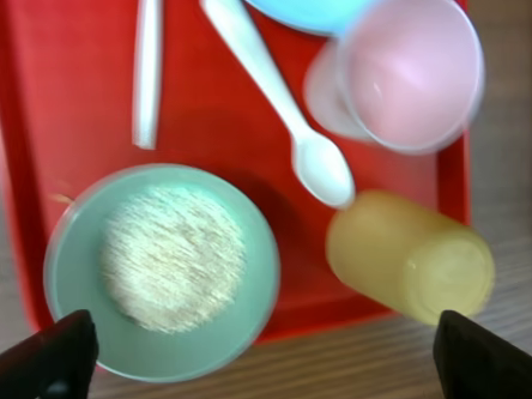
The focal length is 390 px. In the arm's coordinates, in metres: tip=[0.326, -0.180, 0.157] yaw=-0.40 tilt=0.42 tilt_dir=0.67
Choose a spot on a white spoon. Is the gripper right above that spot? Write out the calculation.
White spoon: at (320, 165)
Spot straight below the gripper: (216, 224)
Gap right in the image ≈ 0.069 m
Gap up in the image ≈ 0.037 m
Image right, in the arm's axes = (cos(yaw), sin(yaw)) = (cos(-0.40), sin(-0.40)) = (0.921, -0.389)
Image up, in the arm's axes = (-sin(yaw), cos(yaw)) = (0.389, 0.921)
Move = gap right × image right + gap up × image up = 0.069 × (0.921, -0.389) + 0.037 × (0.389, 0.921) = (0.078, 0.007) m
New position = tip + move = (0.326, -0.180) + (0.078, 0.007) = (0.404, -0.173) m
Length of the move = √(0.078² + 0.007²) = 0.078 m
Lined up (within 0.02 m)? 0.078 ≥ 0.02, so no
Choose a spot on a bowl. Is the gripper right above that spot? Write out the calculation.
Bowl: at (146, 355)
Spot straight below the gripper: (216, 224)
Gap right in the image ≈ -0.042 m
Gap up in the image ≈ -0.073 m
Image right, in the arm's axes = (cos(yaw), sin(yaw)) = (cos(-0.40), sin(-0.40)) = (0.921, -0.389)
Image up, in the arm's axes = (-sin(yaw), cos(yaw)) = (0.389, 0.921)
Move = gap right × image right + gap up × image up = -0.042 × (0.921, -0.389) + (-0.073) × (0.389, 0.921) = (-0.067, -0.051) m
New position = tip + move = (0.326, -0.180) + (-0.067, -0.051) = (0.259, -0.231) m
Length of the move = √((-0.067)² + (-0.051)²) = 0.084 m
Lined up (within 0.02 m)? 0.084 ≥ 0.02, so no
